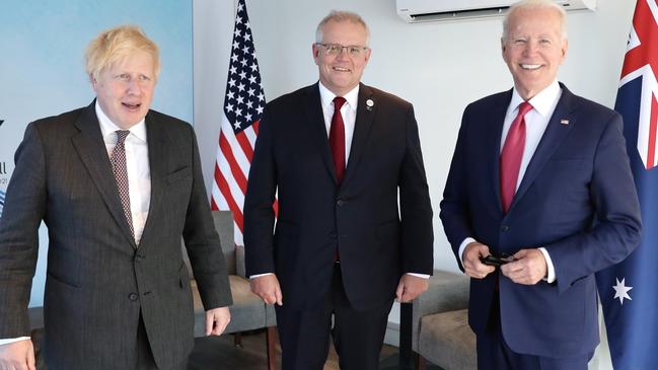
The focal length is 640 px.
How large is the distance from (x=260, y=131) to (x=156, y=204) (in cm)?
67

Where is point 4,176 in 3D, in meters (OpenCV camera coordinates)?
(-2.02, -0.05, 3.96)

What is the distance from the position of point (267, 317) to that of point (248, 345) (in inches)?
30.5

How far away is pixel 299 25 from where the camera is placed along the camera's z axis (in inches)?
194

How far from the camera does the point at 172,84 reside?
4.80 metres

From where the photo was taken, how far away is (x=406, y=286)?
2.38 m

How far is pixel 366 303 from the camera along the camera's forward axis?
2303 millimetres

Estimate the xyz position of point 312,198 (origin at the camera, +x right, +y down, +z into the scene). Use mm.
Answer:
(-58, 47, 2297)

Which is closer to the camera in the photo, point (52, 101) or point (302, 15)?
point (52, 101)

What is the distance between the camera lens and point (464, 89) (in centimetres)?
400

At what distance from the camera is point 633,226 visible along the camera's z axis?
1817mm

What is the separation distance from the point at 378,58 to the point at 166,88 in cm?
160

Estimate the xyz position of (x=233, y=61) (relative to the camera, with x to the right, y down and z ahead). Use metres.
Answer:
(-0.71, -0.92, 4.72)

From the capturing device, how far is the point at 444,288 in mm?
3496

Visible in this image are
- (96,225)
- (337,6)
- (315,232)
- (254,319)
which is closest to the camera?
(96,225)

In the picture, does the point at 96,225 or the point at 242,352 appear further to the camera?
the point at 242,352

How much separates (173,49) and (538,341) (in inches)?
146

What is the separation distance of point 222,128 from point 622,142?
130 inches

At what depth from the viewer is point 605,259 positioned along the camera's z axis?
1806 millimetres

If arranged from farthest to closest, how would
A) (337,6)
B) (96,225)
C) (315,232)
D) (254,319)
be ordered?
(337,6) → (254,319) → (315,232) → (96,225)

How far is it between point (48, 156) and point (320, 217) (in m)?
0.94

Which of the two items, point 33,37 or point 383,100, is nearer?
point 383,100

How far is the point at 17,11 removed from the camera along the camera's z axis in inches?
156
